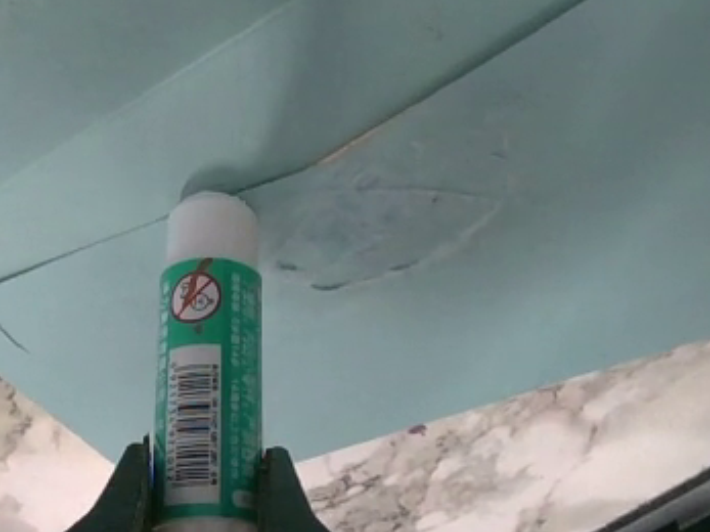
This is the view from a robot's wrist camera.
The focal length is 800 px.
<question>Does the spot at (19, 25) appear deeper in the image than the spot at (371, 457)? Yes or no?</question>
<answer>No.</answer>
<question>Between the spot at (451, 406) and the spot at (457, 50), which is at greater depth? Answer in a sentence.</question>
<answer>Of the spot at (451, 406) and the spot at (457, 50), the one with the larger depth is the spot at (451, 406).</answer>
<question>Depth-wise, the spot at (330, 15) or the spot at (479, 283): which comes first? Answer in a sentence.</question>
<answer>Of the spot at (330, 15) and the spot at (479, 283), the shallower in depth is the spot at (330, 15).</answer>
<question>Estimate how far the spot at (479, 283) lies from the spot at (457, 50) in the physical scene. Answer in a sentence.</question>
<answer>The spot at (457, 50) and the spot at (479, 283) sit about 5.4 cm from each other.</answer>
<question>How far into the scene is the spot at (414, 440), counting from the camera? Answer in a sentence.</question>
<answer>The spot at (414, 440) has a depth from the camera of 21.9 cm.</answer>
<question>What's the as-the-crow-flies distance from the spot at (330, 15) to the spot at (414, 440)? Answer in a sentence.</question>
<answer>A string stretched from the spot at (330, 15) to the spot at (414, 440) would measure 12.2 cm.</answer>
